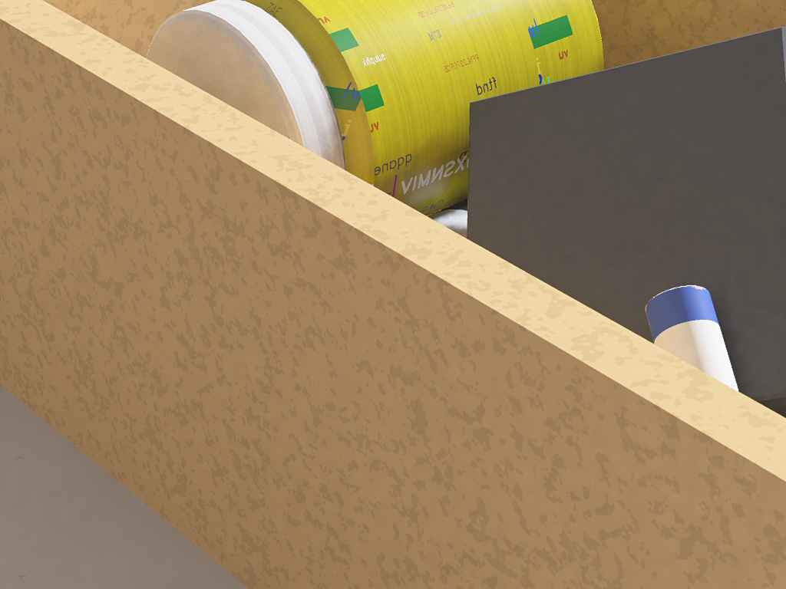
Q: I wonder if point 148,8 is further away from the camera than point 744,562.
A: yes
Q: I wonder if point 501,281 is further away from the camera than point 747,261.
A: no
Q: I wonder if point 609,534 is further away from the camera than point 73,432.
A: no
